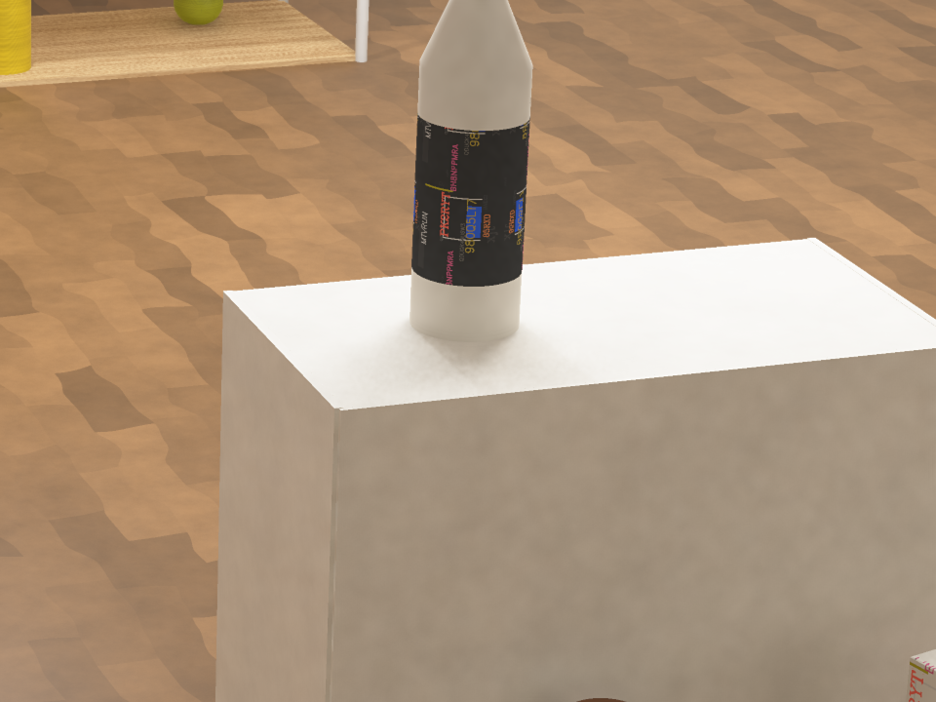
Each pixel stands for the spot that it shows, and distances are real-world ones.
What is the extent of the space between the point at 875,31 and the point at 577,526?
2.286 meters

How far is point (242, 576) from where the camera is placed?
7.878ft

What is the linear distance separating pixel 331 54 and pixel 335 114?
240 millimetres

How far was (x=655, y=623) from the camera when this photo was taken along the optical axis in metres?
2.327

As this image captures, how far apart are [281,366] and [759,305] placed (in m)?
0.358

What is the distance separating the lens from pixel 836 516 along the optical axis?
2.353 meters

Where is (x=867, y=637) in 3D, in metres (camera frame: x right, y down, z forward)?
(0.282, 0.202, 2.399)

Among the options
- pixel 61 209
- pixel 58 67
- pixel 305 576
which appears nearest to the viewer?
pixel 305 576

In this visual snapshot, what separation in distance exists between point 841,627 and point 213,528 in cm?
65.9

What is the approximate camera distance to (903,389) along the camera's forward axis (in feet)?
7.669

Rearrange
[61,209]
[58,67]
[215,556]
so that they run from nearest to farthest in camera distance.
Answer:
1. [215,556]
2. [61,209]
3. [58,67]

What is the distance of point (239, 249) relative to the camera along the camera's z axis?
351.8cm

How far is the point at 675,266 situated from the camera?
2473 mm

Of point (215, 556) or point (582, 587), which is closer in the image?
point (582, 587)

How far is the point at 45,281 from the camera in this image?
11.153 feet

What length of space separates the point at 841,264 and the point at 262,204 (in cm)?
127.2

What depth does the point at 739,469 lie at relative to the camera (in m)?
2.310

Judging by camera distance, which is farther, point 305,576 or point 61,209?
point 61,209

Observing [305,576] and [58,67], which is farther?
[58,67]

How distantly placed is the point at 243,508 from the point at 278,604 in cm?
8.8

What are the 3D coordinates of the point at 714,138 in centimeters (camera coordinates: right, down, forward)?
(28.8, -24.8, 396.3)

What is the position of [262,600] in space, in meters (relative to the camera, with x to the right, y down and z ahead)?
(-0.143, 0.173, 2.361)

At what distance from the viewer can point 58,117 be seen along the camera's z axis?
3.929m
